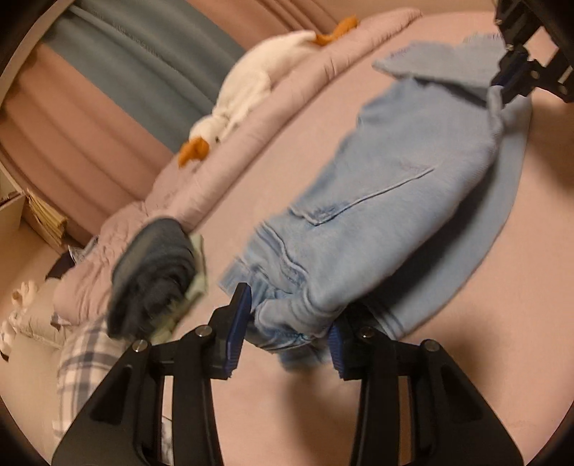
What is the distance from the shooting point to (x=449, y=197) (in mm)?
98

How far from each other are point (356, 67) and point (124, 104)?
45.90 inches

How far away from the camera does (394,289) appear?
12.7 centimetres

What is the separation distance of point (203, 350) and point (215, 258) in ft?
0.912

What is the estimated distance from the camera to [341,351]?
0.071m

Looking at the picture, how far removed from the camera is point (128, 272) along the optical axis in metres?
0.254

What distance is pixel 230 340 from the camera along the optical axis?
0.248ft

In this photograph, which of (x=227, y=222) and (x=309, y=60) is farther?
(x=309, y=60)

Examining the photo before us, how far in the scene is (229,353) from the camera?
2.80 inches

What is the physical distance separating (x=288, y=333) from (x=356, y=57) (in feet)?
2.280

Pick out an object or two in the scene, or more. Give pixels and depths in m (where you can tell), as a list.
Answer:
- pink bed sheet (502, 358)
- plaid cloth (86, 358)
- dark folded garment (154, 280): 0.255 m
- rolled pink quilt (225, 147): 0.469 m
- white plush goose (251, 82): 0.587 m

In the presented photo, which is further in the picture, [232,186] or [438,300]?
[232,186]

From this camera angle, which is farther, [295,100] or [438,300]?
[295,100]

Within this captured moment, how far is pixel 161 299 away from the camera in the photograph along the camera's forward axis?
10.15 inches

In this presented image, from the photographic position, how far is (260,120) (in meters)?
0.458

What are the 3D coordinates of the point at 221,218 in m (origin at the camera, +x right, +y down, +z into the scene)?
(-0.126, -0.031, 0.409)

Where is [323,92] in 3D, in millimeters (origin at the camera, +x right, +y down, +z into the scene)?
(89, -360, 470)

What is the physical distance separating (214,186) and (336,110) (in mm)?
298
